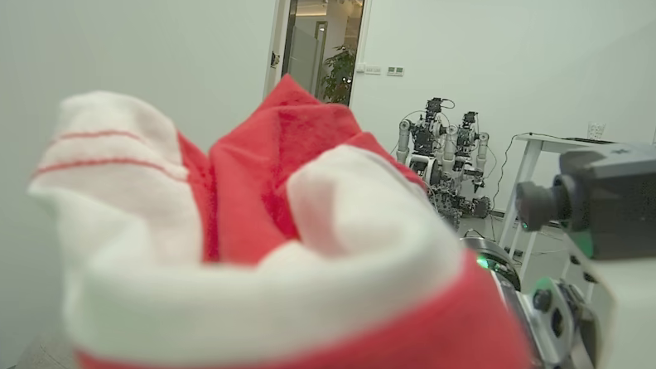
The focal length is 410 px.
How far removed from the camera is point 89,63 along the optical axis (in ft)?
2.610

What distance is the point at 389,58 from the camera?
4.255m

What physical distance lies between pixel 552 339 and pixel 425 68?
4.259 m

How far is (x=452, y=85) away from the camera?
4078mm

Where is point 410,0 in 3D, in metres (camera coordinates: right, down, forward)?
(0.787, -1.789, 4.144)

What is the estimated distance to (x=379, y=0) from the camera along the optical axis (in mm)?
4243

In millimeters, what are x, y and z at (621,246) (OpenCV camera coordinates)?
(82, 18, 127)

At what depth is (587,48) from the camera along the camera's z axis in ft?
12.229

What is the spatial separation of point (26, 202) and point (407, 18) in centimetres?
406.4

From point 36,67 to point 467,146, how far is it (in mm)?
3631

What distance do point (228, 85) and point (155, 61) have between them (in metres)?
0.324

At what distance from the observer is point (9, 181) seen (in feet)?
2.216

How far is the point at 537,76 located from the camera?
3.857 meters

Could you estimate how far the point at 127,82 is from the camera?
89.6 cm

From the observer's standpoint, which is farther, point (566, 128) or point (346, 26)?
point (346, 26)

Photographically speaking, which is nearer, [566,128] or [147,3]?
[147,3]
